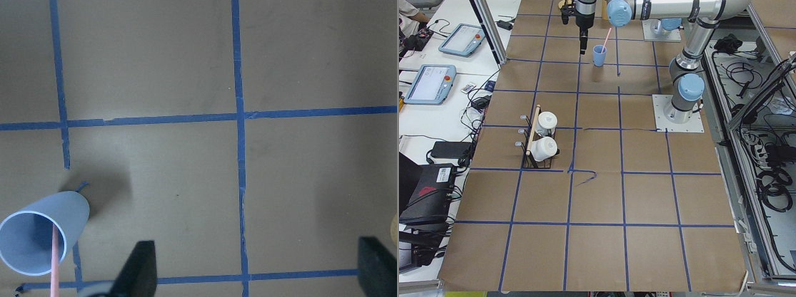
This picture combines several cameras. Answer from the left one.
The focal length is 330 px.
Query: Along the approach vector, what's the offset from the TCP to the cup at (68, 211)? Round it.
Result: approximately 0.24m
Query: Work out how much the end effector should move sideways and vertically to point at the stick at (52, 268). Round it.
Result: 0.21m left / 0.12m down
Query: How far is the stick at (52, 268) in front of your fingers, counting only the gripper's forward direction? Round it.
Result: approximately 0.19m
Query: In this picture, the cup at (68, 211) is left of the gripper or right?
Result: left
